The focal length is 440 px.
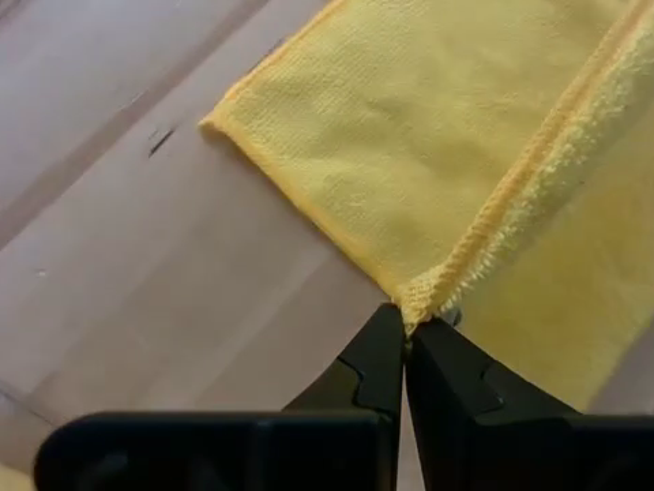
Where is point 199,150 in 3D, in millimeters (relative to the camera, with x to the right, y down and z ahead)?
(-46, -34, 166)

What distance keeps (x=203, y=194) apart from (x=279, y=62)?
57 mm

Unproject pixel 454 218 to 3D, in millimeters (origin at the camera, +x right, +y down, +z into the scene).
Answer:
(46, -10, 156)

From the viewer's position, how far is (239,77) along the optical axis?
16.9 cm

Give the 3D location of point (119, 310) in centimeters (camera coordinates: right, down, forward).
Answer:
(-7.2, 2.3, 16.0)

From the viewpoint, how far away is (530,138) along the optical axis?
0.16 m

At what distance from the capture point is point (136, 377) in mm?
157

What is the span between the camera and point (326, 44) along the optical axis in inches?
6.62

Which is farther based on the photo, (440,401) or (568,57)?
(568,57)

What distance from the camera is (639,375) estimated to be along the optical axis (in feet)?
0.51

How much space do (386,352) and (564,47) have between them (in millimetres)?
157

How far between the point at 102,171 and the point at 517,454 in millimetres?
164

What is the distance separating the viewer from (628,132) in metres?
0.16

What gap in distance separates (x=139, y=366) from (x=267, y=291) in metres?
0.05

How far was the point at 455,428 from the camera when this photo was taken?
6.2cm

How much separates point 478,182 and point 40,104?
161 mm

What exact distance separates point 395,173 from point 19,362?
0.14 m

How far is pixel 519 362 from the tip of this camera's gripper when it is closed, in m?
0.07

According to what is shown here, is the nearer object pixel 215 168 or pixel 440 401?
pixel 440 401

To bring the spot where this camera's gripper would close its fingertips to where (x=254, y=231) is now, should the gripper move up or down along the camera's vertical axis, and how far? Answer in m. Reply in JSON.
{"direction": "up", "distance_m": 0.025}

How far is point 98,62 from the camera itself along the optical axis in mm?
170

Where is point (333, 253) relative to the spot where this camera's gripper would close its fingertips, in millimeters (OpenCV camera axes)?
(-18, -17, 53)

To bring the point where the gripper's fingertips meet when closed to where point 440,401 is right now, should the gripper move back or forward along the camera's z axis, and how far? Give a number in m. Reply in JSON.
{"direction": "back", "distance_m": 0.039}

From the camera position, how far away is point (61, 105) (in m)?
0.17
